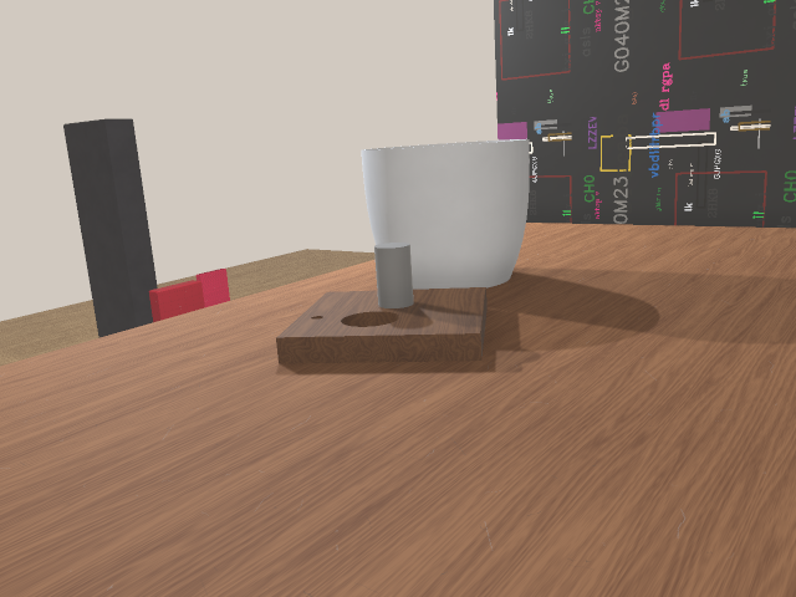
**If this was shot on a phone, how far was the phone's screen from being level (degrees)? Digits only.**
77

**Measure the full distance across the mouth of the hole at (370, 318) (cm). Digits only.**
5.0

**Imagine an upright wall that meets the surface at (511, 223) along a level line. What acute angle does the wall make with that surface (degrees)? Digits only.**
9

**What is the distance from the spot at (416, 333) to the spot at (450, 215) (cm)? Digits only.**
22.5

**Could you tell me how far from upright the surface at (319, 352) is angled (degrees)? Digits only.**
0

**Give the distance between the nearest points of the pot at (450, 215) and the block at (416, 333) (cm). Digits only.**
6.6

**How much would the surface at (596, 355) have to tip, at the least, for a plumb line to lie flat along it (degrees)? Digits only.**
90

